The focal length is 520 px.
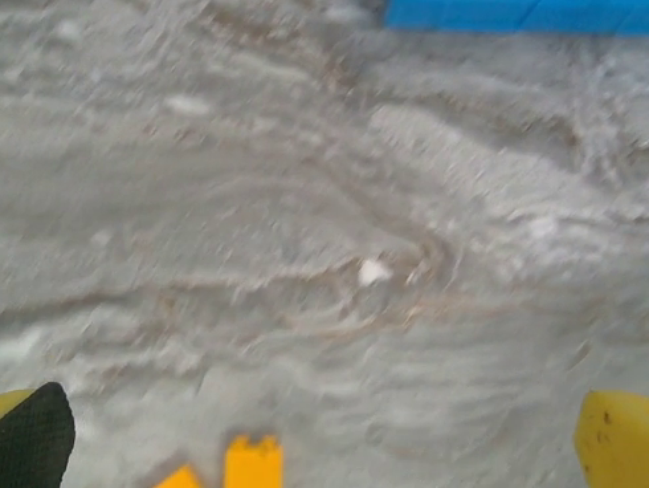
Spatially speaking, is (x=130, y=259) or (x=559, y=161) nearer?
(x=130, y=259)

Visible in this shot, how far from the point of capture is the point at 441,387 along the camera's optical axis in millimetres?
333

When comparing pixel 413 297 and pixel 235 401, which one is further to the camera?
pixel 413 297

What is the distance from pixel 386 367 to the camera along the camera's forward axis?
332 mm

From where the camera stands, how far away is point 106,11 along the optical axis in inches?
15.37

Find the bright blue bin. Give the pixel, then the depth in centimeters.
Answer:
(515, 7), 38.3 centimeters

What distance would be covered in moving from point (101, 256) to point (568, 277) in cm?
31.8

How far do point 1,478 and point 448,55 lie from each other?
420mm

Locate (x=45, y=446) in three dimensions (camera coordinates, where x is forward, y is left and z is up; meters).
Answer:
(0.087, 0.047, -0.034)

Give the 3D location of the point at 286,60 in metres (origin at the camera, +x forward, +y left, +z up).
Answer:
(0.398, 0.029, 0.142)

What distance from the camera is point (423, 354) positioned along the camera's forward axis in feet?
1.11

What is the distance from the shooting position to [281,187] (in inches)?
14.26

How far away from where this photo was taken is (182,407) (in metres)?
0.31

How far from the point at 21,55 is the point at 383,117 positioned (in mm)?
272

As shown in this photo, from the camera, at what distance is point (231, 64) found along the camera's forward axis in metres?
0.39

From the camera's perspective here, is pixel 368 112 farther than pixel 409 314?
Yes

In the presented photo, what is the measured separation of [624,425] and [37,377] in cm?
31.2

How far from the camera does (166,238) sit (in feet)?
1.11
